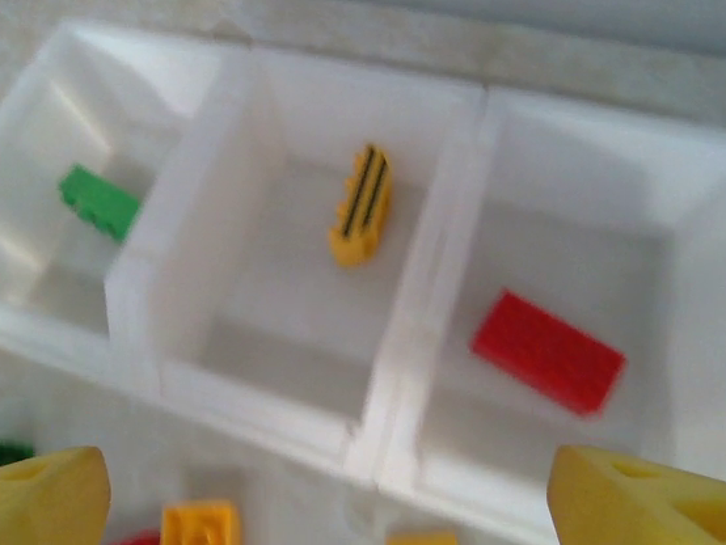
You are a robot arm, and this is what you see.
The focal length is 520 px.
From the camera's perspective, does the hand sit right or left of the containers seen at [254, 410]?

right

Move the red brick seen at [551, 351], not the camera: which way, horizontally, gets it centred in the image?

left

